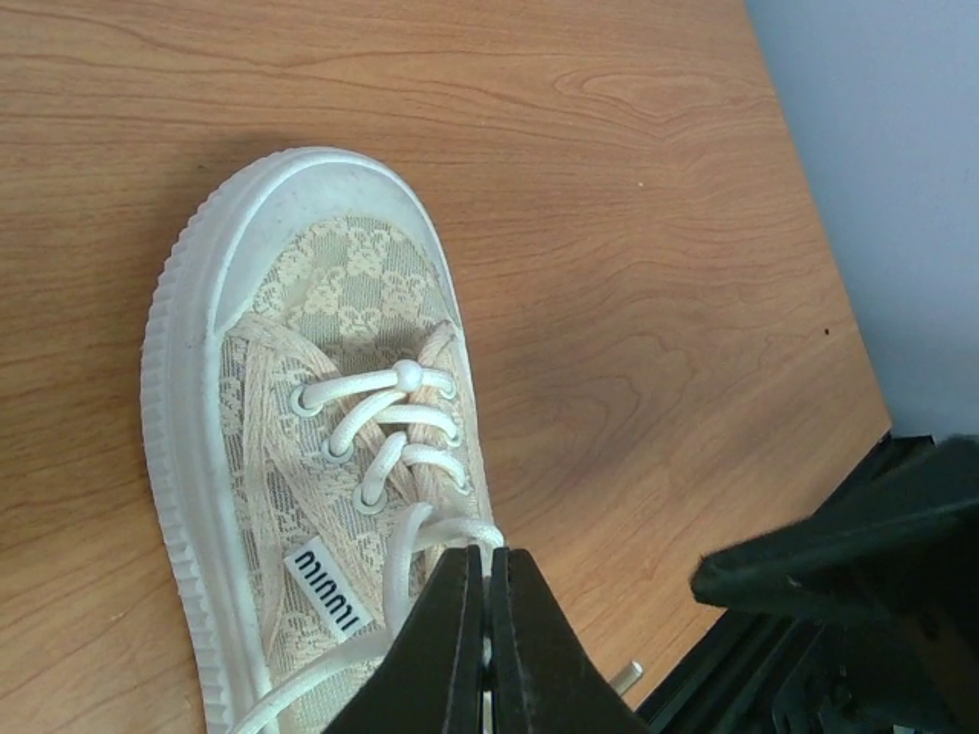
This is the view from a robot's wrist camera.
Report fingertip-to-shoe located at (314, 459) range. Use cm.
7.8 cm
